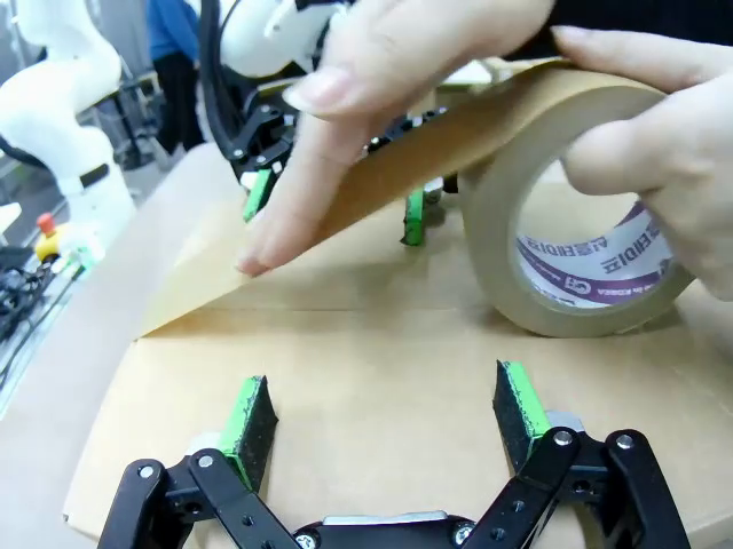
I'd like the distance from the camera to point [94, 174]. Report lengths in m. 0.541 metres
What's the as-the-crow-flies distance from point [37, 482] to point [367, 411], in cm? 29.2 centimetres
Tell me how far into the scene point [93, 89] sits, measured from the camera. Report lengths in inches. 20.5 inches
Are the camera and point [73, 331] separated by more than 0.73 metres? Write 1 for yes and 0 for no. 0
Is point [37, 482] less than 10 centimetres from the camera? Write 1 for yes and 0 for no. 0
